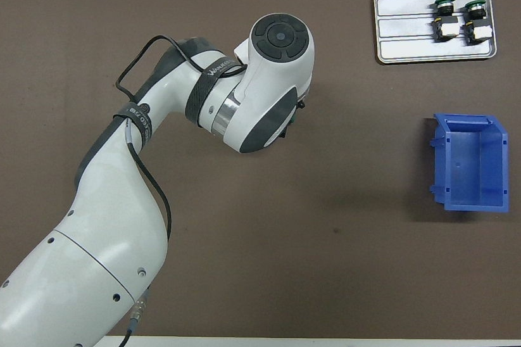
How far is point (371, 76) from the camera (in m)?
0.864
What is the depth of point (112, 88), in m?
0.857
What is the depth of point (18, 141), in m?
0.844
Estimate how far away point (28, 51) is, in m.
0.856
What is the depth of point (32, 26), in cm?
87.2
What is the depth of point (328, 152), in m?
0.849
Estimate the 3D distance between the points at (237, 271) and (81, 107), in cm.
44.1
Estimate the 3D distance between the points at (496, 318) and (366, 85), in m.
0.506
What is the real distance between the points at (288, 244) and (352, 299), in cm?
15.7
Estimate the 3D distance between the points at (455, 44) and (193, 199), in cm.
60.3
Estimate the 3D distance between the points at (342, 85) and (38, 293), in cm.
65.0
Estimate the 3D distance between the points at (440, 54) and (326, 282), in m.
0.502
